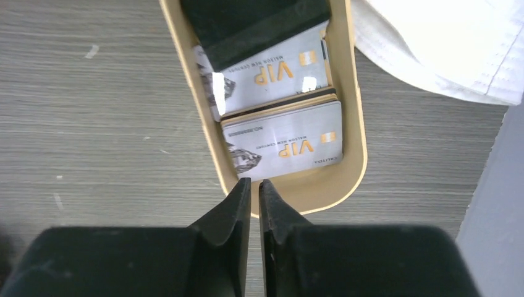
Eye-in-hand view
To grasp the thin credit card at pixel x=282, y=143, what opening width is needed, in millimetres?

About 47 mm

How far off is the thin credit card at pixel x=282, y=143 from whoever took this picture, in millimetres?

About 197 mm

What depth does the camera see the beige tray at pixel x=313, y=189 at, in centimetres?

About 20 cm

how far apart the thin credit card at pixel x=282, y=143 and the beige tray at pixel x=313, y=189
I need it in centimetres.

About 4 cm

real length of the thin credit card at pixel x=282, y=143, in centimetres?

About 8 cm

